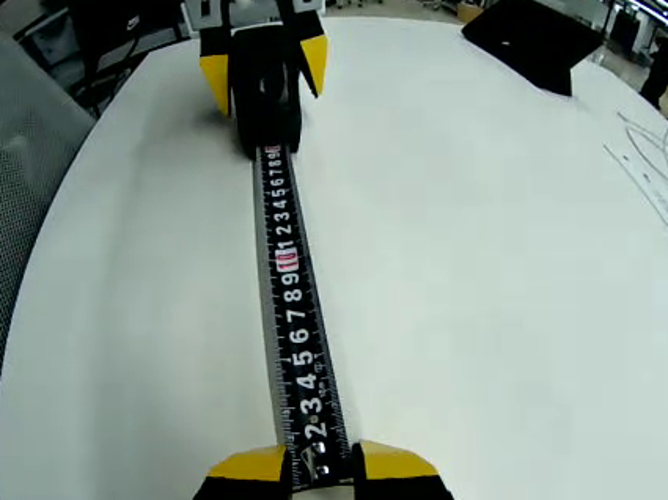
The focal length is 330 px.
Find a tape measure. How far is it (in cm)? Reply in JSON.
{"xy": [311, 423], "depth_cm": 12.1}
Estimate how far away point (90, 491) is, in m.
0.111
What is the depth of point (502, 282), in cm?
16.2
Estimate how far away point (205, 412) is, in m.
0.134
